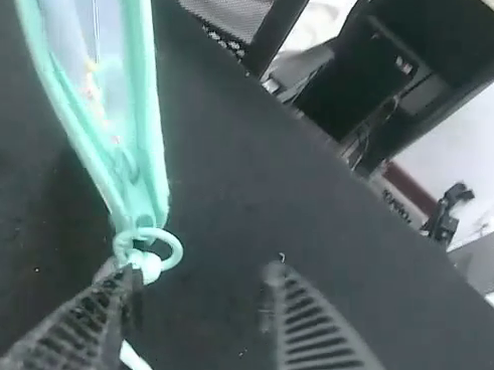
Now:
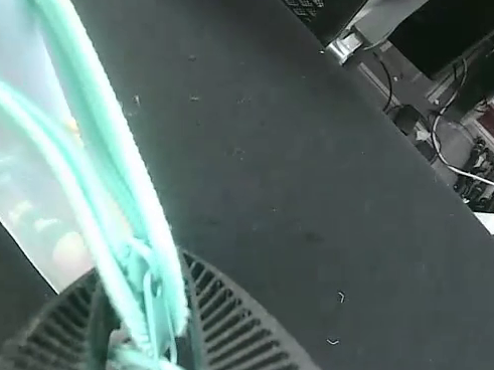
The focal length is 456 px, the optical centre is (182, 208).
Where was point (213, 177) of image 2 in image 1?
[176, 163]
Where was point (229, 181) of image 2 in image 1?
[190, 167]
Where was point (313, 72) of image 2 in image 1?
[248, 91]
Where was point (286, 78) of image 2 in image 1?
[227, 95]
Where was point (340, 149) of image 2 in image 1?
[277, 147]
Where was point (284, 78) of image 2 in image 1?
[226, 94]
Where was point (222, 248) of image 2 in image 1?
[189, 218]
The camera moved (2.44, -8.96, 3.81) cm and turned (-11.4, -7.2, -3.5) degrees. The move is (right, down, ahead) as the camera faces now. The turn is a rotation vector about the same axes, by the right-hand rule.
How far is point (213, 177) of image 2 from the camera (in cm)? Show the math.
Same point in image 1: (176, 163)
Lens distortion: small
Corrected for the turn = (176, 163) rotated by (11.4, 7.2, 3.5) degrees = (240, 69)
Parallax in y = 69 − 177 = -108 px
Pixels from centre = 69 − 208 = -139 px
Depth = (focal length × move down − pixels from centre × move ahead) / parallax = (456 × (-8.96) − (-139) × 3.81) / (-108) = (-4085.76 − (-529.59)) / (-108) = -3556.17 / (-108) = 32.9 cm
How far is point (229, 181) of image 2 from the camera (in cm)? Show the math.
Same point in image 1: (190, 167)
Lens distortion: small
Corrected for the turn = (190, 167) rotated by (11.4, 7.2, 3.5) degrees = (255, 74)
Parallax in y = 74 − 181 = -107 px
Pixels from centre = 74 − 208 = -134 px
Depth = (focal length × move down − pixels from centre × move ahead) / parallax = (456 × (-8.96) − (-134) × 3.81) / (-107) = (-4085.76 − (-510.54)) / (-107) = -3575.22 / (-107) = 33.4 cm
